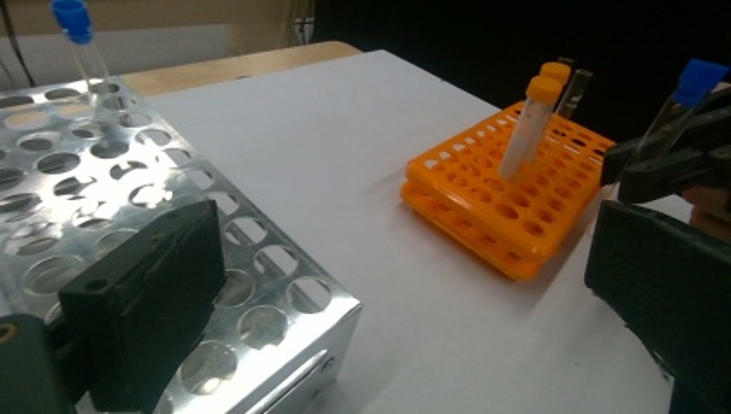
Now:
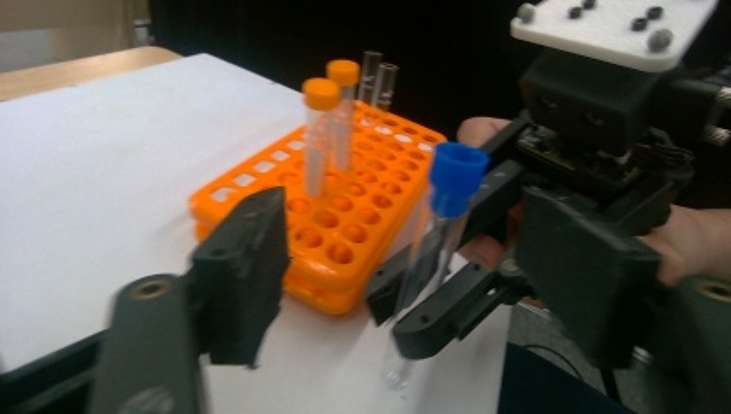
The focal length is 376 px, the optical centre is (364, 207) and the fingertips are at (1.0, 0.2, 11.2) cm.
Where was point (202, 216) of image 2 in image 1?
[417, 178]
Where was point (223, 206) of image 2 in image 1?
[433, 173]
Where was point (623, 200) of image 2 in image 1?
out of view
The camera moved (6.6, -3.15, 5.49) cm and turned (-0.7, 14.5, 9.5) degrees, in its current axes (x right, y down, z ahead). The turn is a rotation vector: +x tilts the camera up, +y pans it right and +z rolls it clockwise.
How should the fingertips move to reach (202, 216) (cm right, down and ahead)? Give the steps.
Match in image 1: (417, 178)
Lens distortion: small
Corrected for the turn = (417, 178) rotated by (0.7, -14.5, -9.5) degrees = (316, 173)
Shift in x = 316 - 202 = 114 px
Pixels from centre = 316 - 364 = -48 px
Depth = (focal length * move right - pixels from centre * move ahead) / shift = (376 * 6.6 - (-48) * 5.49) / 114 = (2481.6 - (-263.52)) / 114 = 2745.12 / 114 = 24.1 cm
Right of the camera = (x - centre x) * depth / focal length = (202 - 364) * 24.1 / 376 = -10.4 cm
Down from the camera = (y - centre y) * depth / focal length = (216 - 207) * 24.1 / 376 = 0.6 cm
From the fingertips = (right, down, depth) - fingertips = (-10.4, 0.6, 24.1) - (1.0, 0.2, 11.2) = (-11.4, 0.4, 12.9) cm
Between the fingers? no
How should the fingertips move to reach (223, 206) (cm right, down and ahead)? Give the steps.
Match in image 1: (433, 173)
Lens distortion: small
Corrected for the turn = (433, 173) rotated by (0.7, -14.5, -9.5) degrees = (331, 166)
Shift in x = 331 - 223 = 108 px
Pixels from centre = 331 - 364 = -33 px
Depth = (focal length * move right - pixels from centre * move ahead) / shift = (376 * 6.6 - (-33) * 5.49) / 108 = (2481.6 - (-181.17)) / 108 = 2662.77 / 108 = 24.7 cm
Right of the camera = (x - centre x) * depth / focal length = (223 - 364) * 24.7 / 376 = -9.3 cm
Down from the camera = (y - centre y) * depth / focal length = (206 - 207) * 24.7 / 376 = -0.1 cm
From the fingertips = (right, down, depth) - fingertips = (-9.3, -0.1, 24.7) - (1.0, 0.2, 11.2) = (-10.3, -0.3, 13.5) cm
Between the fingers? no
